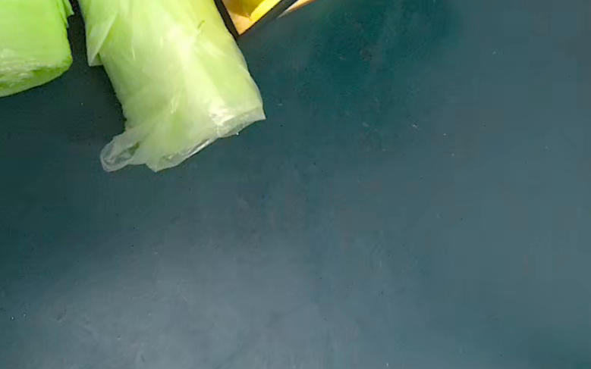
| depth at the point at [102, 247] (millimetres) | 227 |
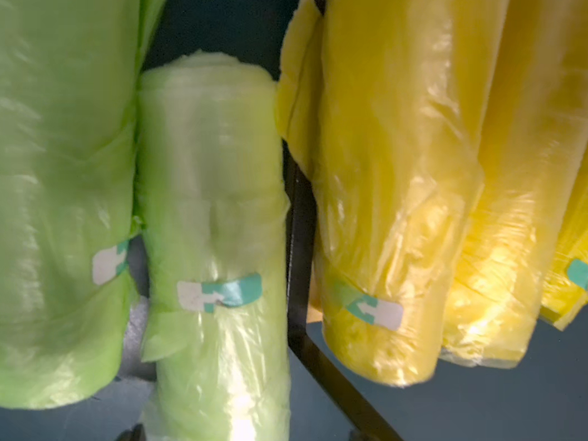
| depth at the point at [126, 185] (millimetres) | 104 |
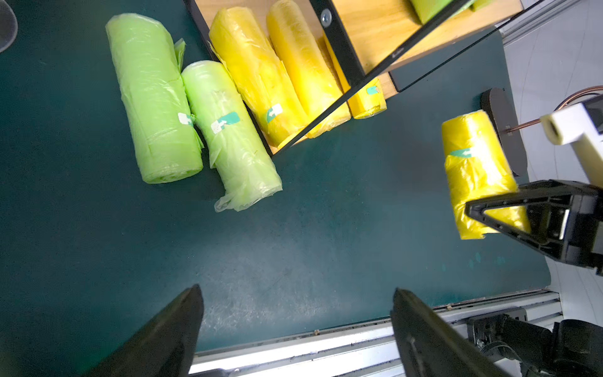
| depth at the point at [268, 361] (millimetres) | 230 |
